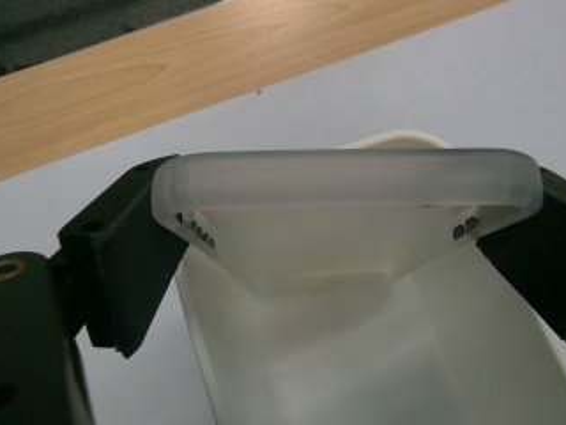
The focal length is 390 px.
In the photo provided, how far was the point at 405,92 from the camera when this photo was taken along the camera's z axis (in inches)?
9.33

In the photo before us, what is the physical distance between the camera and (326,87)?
243 millimetres

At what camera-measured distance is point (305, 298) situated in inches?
7.86

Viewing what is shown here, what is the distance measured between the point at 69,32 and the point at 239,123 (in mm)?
1144

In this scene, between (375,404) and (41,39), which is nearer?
(375,404)

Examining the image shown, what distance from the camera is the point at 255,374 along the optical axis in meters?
0.19

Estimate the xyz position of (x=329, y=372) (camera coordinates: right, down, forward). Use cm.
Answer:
(2.3, 7.9, 18.9)

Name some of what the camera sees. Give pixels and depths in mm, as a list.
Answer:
- smooth white tub (359,372): 187 mm

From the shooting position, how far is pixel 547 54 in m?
0.24

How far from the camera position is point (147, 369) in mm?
198

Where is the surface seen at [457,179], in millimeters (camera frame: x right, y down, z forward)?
(35, -7, 74)

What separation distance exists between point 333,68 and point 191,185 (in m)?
0.20

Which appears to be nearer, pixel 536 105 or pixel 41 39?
pixel 536 105

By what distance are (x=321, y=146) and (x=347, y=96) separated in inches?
1.51

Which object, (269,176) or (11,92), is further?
(11,92)

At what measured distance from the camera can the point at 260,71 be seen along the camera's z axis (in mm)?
276

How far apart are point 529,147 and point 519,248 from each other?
0.539ft

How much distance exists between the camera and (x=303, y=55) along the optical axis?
0.907ft
